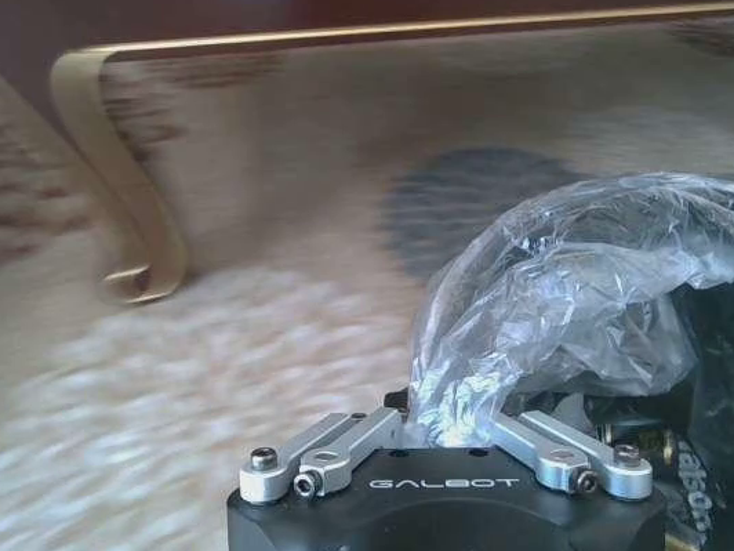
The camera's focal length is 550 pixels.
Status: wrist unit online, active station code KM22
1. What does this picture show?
It shows a robot gripper at a clear plastic bag, above a patterned floor and near a dark piece of furniture with gold trim.
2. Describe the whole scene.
A black and silver robot gripper is at the bottom of the view, with a crumpled clear bag between its fingers and dark items to the right. Behind it is a blurry, patterned floor covering in beige, brown and grey. A dark piece of furniture with gold trim and a curved leg runs across the top.
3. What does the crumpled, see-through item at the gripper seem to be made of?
It seems to be made of thin, clear plastic.
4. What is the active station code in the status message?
KM22
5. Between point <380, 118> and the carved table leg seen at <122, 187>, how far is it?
The Euclidean distance from the carved table leg seen at <122, 187> to point <380, 118> measures 52.8 cm.
